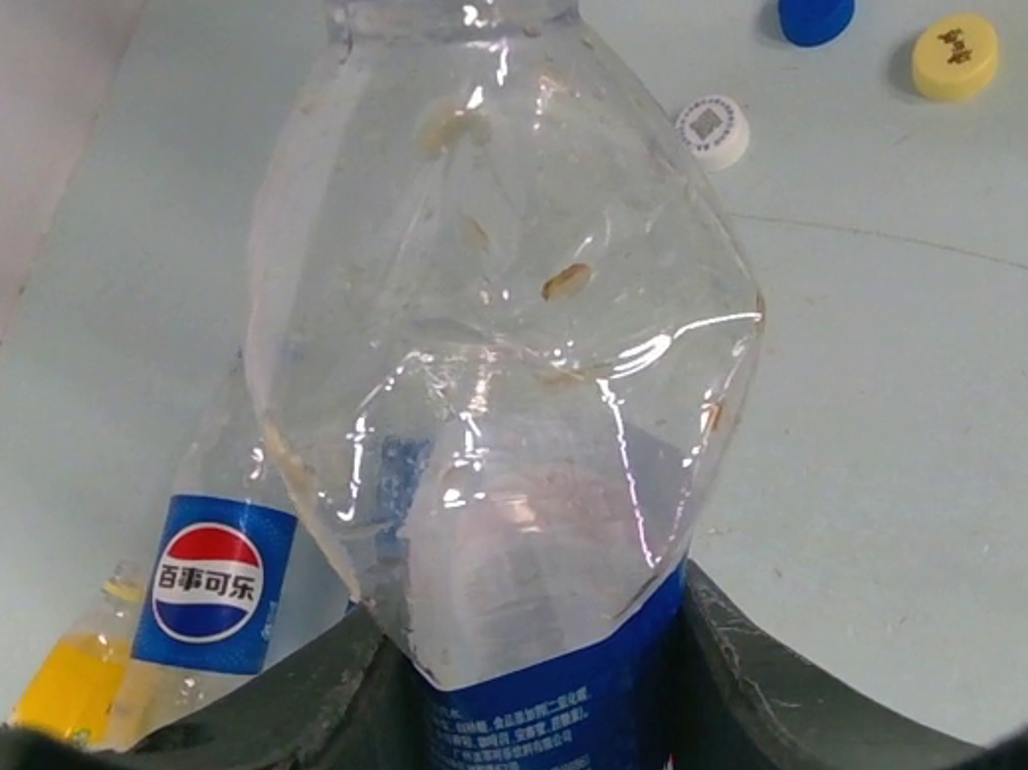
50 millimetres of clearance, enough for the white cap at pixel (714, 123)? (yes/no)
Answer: yes
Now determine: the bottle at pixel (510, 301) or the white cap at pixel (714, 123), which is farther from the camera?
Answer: white cap
